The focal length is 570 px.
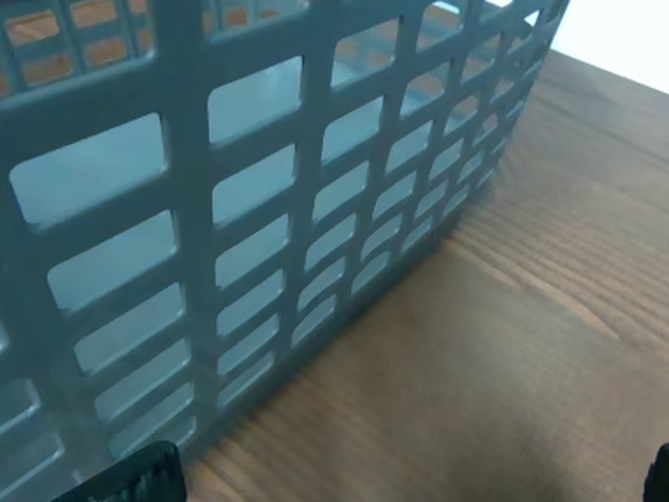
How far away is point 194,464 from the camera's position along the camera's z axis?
0.234 m

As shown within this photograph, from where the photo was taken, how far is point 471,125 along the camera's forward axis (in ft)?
0.766

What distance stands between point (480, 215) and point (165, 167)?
0.909 ft

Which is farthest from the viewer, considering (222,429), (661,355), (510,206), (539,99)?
(539,99)

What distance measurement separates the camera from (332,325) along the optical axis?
26.0 cm

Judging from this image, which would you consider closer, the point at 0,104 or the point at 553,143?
the point at 0,104

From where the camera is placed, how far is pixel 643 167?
418mm

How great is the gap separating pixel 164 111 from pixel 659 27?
0.553 metres

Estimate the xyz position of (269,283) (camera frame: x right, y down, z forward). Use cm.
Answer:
(-2.0, 1.1, 19.0)

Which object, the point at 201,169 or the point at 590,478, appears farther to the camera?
the point at 590,478

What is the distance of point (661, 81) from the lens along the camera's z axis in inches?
20.76

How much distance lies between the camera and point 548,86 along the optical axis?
0.501 m

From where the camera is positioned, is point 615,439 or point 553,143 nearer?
point 615,439

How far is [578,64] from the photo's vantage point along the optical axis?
1.790 ft

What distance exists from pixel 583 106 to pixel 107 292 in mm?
466

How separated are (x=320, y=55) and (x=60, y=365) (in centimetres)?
8.6

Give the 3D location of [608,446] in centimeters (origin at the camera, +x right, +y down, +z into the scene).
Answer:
(12.6, 9.1, 24.6)

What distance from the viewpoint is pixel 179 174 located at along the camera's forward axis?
0.385 ft

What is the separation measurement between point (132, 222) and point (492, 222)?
0.917 ft

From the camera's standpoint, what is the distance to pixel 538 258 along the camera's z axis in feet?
1.100

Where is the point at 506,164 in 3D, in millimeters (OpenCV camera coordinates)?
(125, -63, 405)

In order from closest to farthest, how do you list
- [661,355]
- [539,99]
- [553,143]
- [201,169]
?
[201,169] < [661,355] < [553,143] < [539,99]

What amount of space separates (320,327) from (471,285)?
11.3 cm
